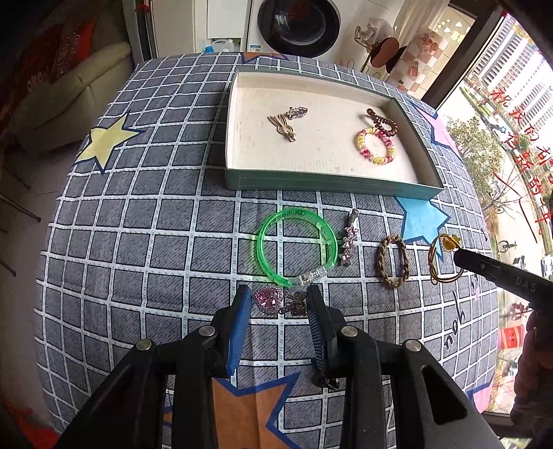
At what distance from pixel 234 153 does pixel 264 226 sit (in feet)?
0.327

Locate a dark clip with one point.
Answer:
(325, 380)

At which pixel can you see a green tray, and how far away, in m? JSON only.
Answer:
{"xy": [332, 183], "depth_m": 0.214}

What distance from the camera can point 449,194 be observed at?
27.8 centimetres

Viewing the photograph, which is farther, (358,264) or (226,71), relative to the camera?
(226,71)

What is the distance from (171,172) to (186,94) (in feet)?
0.538

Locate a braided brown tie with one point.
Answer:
[392,261]

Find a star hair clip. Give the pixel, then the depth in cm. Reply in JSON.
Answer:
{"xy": [349, 238], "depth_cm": 20.9}

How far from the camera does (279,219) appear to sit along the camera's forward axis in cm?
20.8

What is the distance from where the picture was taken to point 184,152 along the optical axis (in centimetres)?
22.4

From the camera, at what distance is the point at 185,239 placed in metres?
0.191

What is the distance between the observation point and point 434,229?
24.6cm

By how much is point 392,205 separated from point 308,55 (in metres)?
1.197

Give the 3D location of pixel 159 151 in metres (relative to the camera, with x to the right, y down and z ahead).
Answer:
(-0.148, -0.105, 0.220)

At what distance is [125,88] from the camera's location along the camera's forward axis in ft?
0.838

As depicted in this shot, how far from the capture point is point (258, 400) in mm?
150

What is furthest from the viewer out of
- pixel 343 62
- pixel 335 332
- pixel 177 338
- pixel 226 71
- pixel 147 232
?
pixel 343 62

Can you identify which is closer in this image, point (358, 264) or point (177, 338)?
point (177, 338)

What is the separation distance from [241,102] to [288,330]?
0.301m

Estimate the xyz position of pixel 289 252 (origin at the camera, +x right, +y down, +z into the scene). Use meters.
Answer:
(0.010, 0.015, 0.202)

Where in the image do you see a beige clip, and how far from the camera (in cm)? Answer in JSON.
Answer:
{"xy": [283, 128], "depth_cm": 25.0}

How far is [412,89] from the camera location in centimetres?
75.8

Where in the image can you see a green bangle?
(297, 247)
